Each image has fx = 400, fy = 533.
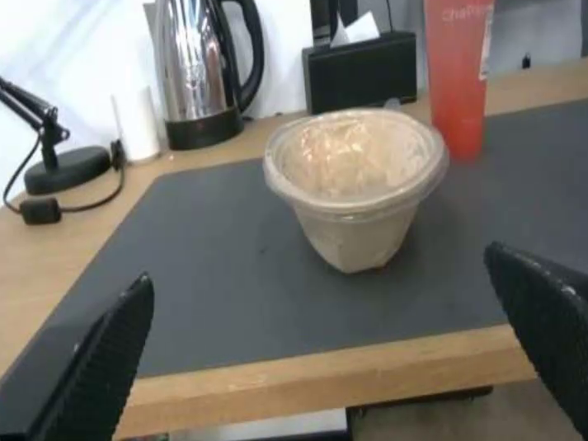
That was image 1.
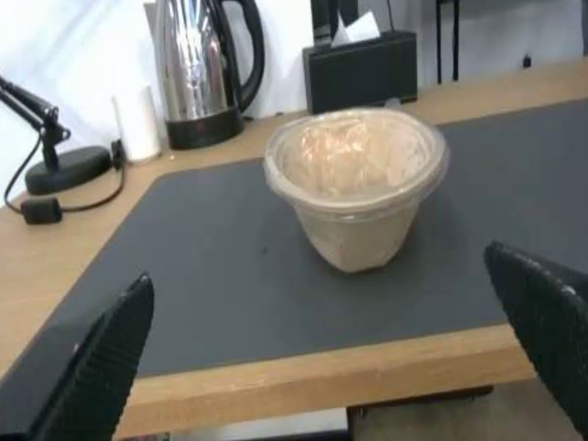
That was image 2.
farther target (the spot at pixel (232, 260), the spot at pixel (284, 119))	the spot at pixel (284, 119)
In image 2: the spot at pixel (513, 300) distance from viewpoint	10.9 centimetres
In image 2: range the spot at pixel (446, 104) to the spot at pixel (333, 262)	48.4 centimetres
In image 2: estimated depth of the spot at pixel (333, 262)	31.5 centimetres
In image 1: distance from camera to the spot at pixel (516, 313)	10.9 centimetres
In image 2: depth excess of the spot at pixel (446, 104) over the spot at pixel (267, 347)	43.5 centimetres
